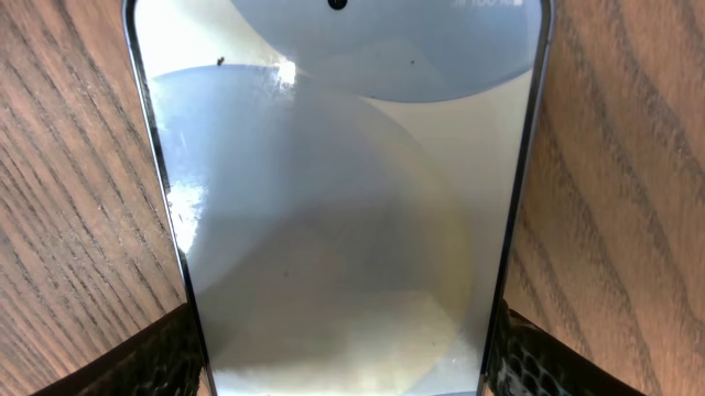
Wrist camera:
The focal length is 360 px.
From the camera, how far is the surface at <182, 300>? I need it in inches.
About 3.7 inches.
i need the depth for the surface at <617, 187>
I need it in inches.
About 3.3 inches.
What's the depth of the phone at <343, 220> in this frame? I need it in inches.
About 2.8 inches.
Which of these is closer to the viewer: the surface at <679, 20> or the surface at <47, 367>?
The surface at <679, 20>.
